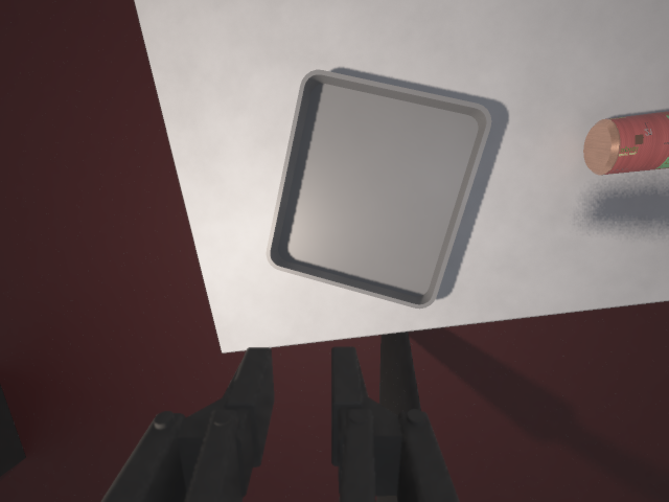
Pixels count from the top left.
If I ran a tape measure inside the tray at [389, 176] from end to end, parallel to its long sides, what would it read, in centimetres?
21.1 cm

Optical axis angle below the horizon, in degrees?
77 degrees

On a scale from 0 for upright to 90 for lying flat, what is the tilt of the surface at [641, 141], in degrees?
90 degrees

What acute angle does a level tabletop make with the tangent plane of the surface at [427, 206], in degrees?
0 degrees

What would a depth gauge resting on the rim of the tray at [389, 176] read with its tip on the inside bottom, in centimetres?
3.1 cm

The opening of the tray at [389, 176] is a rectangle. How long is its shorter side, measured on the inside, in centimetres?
19.0 cm

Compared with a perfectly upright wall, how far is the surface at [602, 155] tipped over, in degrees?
0 degrees

